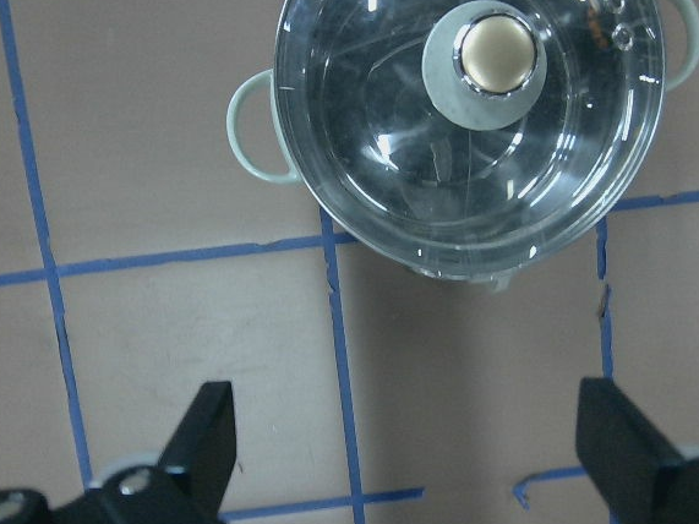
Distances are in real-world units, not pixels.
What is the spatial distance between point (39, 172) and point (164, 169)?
10.4 centimetres

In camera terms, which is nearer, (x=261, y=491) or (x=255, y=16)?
(x=255, y=16)

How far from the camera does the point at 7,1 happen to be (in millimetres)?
466

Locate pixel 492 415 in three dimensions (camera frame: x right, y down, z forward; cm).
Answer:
(13.2, 14.1, 52.5)

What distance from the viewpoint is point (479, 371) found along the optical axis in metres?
0.519

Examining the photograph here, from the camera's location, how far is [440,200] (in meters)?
0.436

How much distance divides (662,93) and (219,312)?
377 mm

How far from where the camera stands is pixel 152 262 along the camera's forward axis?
19.66 inches

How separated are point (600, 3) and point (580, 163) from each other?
101 mm

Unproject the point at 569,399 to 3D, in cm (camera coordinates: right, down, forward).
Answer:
(20.3, 12.7, 52.4)

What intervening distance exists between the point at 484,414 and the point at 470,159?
23.7cm

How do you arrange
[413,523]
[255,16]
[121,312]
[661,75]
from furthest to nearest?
[413,523] > [121,312] > [255,16] > [661,75]

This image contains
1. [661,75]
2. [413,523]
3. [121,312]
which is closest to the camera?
[661,75]

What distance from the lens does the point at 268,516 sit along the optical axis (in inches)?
21.08

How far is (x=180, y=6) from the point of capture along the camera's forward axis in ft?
1.539

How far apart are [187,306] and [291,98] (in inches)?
9.18

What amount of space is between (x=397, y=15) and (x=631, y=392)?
1.284ft

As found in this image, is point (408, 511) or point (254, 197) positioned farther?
point (408, 511)

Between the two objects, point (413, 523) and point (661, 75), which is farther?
point (413, 523)

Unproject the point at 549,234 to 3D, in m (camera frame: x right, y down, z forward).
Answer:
(0.129, -0.018, 0.367)

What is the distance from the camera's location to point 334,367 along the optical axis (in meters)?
0.516

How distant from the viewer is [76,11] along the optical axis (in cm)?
46.8

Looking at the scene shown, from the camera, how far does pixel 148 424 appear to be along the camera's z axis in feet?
1.708
